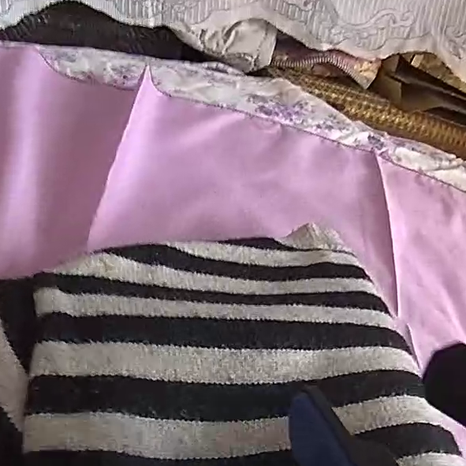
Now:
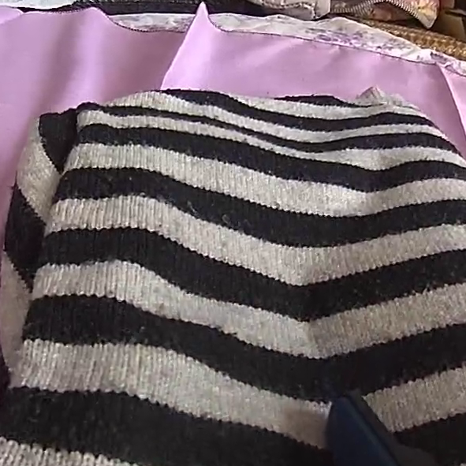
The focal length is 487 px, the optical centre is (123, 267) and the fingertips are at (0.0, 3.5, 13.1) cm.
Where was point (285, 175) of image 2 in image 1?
[238, 345]
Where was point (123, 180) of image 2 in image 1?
[89, 391]
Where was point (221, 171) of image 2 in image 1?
[177, 357]
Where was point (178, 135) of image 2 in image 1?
[134, 320]
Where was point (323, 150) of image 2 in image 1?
[270, 303]
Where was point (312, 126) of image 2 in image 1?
[256, 275]
